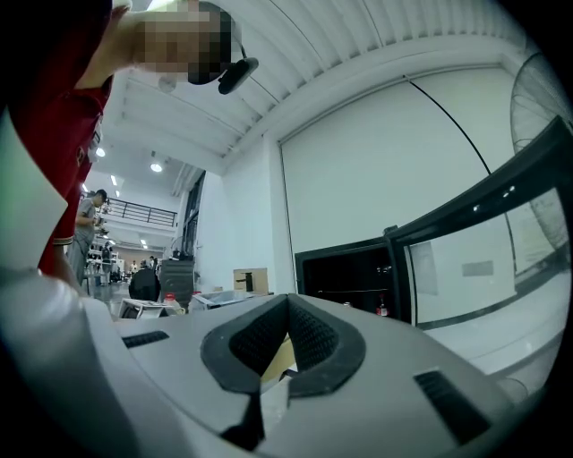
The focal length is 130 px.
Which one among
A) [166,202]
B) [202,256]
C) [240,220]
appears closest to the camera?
[240,220]

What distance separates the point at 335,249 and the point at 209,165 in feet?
9.16

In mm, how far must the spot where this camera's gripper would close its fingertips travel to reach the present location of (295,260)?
489

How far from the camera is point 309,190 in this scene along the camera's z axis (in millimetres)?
1391

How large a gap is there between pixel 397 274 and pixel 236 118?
2.53 metres

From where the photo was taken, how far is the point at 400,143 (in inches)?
33.31

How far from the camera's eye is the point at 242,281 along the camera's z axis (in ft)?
3.90

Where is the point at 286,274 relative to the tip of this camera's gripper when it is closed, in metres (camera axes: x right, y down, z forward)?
(-0.002, 0.422, 1.177)

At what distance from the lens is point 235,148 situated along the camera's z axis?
212.0cm

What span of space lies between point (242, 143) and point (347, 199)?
6.449 feet

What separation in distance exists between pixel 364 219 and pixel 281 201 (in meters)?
0.90

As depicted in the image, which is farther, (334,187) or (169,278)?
(169,278)

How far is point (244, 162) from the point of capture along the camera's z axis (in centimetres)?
200.9

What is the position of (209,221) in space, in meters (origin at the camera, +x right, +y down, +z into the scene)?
(-1.559, -0.092, 2.486)

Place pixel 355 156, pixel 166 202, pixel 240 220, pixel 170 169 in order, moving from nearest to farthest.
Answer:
pixel 355 156
pixel 240 220
pixel 170 169
pixel 166 202

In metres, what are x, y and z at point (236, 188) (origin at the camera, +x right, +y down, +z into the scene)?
(-0.790, -0.585, 1.978)

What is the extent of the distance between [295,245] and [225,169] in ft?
7.29

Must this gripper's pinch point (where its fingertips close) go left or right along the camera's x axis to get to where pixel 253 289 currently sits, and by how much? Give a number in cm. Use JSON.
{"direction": "left", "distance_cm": 33.6}

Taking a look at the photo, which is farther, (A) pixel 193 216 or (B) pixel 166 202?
(B) pixel 166 202

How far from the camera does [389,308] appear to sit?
0.44 meters

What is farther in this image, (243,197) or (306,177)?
(243,197)

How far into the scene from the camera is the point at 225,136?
1.98m

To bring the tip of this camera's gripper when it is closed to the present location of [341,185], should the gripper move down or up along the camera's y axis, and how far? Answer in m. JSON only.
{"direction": "up", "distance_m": 0.425}

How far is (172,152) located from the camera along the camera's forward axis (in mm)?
1752

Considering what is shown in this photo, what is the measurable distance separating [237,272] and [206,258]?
4.069ft

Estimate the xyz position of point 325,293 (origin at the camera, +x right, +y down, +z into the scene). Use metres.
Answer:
(0.177, 0.320, 0.584)

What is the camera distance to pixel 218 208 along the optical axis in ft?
7.50
